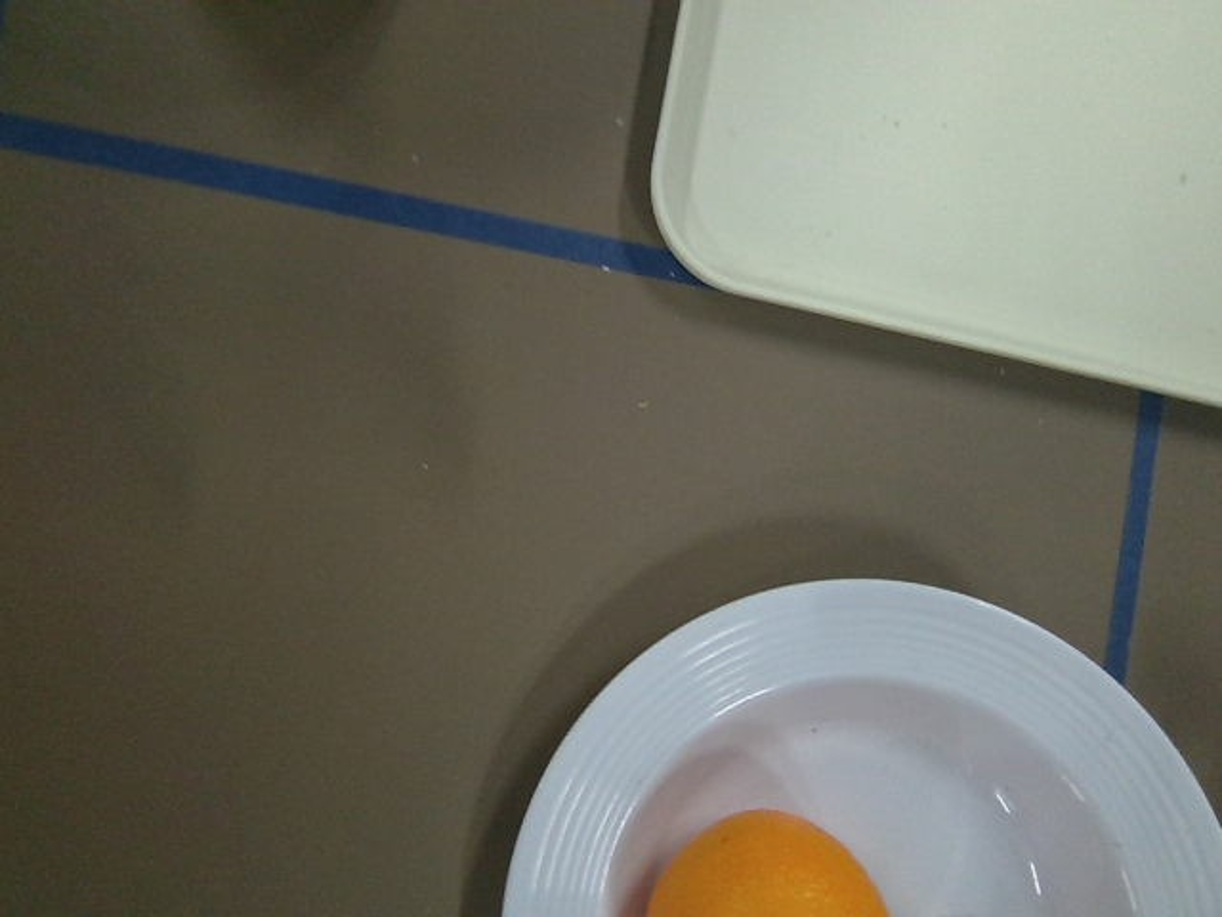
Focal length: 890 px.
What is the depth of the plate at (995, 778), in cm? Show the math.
True size ≈ 20.4 cm
Opposite edges: (558, 748), (1175, 748)
Size in pixels = 1175 − 558 = 617 px
Distance = focal length × true size / size in pixels = 890 × 20.4 / 617 = 29.4 cm
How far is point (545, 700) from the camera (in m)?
0.290
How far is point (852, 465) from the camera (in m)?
0.309
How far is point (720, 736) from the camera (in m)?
0.277
